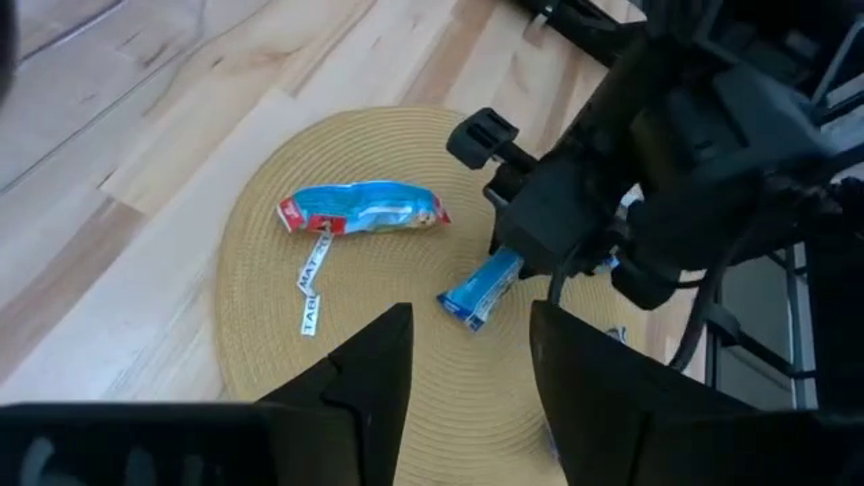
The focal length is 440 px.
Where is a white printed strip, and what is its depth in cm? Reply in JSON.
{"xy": [321, 245], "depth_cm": 32.6}
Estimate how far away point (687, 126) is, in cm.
18.2
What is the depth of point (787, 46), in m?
0.193
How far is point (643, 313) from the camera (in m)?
0.434
